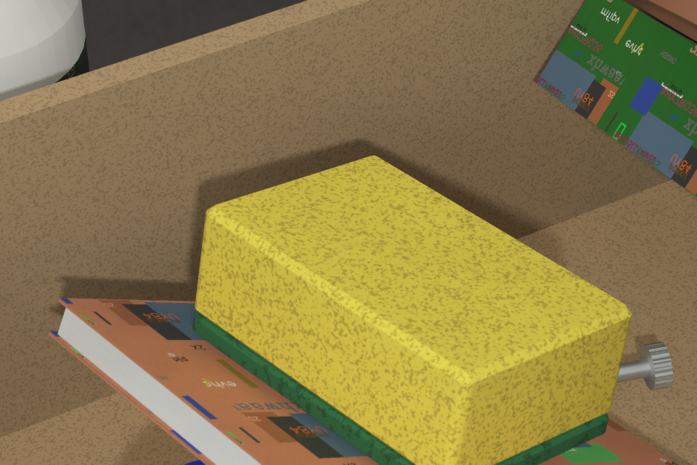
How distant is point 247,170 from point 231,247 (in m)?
0.084

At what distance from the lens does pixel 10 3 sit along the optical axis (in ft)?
2.122

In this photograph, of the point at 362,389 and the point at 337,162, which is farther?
the point at 337,162

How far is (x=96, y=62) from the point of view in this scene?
0.835 meters

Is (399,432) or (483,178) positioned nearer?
(399,432)

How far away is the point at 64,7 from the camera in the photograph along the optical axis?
25.99 inches

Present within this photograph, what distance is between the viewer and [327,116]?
2.226 feet

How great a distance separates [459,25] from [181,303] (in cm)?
12.2

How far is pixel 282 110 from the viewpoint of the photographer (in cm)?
66.8

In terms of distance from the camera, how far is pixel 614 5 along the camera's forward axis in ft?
2.259

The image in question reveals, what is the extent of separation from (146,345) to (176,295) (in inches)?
3.61

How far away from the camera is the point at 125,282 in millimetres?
678

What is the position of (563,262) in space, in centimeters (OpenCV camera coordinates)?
(7.0, 1.0, 74.8)

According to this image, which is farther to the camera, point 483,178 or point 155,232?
point 483,178

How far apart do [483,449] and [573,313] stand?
0.043m

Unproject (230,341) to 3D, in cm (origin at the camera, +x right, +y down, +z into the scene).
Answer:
(-3.1, 2.9, 60.6)

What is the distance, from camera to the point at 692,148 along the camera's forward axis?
641 mm
